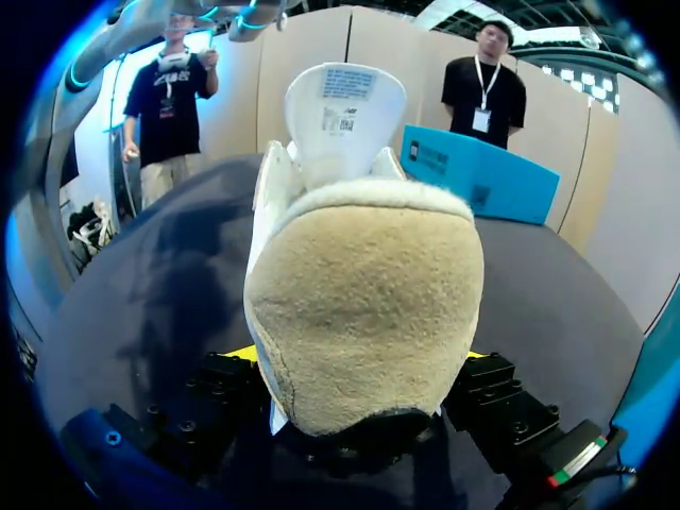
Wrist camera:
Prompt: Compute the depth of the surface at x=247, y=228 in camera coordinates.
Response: Approximately 26.2 centimeters.

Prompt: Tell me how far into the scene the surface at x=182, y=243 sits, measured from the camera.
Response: Approximately 22.5 centimeters.

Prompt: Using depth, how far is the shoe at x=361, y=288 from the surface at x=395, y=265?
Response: Approximately 0.9 centimeters.

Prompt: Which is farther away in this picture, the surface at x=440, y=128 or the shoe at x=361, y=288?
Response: The surface at x=440, y=128.

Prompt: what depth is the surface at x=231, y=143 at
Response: Approximately 155.0 centimeters.

